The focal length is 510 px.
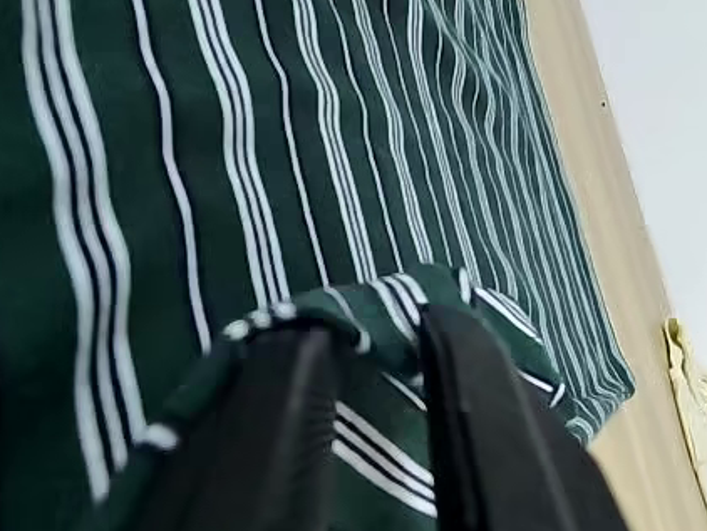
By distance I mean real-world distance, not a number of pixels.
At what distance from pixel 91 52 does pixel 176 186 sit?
3.6 centimetres

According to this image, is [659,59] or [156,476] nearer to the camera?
[156,476]

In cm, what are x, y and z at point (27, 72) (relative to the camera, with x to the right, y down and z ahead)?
(-7.0, -4.1, 10.7)

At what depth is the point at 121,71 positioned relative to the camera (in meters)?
0.123

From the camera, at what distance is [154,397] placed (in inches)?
4.50

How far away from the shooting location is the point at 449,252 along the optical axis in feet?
0.791

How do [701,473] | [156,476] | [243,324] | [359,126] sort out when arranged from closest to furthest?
[156,476] → [243,324] → [359,126] → [701,473]

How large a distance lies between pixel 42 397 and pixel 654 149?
29.29 inches

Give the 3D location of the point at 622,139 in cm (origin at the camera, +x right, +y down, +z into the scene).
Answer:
(35.2, -16.4, 69.0)

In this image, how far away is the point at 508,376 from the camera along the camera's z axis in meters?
0.073

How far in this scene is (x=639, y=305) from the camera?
1.837 feet

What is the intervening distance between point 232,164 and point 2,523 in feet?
0.318

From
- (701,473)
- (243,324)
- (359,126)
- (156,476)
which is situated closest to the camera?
(156,476)

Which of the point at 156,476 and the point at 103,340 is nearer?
the point at 156,476

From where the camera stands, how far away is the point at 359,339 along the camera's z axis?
0.309 feet

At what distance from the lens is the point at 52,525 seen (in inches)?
3.74

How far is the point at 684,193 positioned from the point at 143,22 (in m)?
0.695

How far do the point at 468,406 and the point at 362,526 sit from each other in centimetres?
5.8

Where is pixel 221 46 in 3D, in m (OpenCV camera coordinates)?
(-0.039, -0.064, 0.149)

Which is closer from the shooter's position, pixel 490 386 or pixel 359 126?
pixel 490 386

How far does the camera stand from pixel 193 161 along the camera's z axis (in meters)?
0.132

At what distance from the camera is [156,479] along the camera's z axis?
62 mm
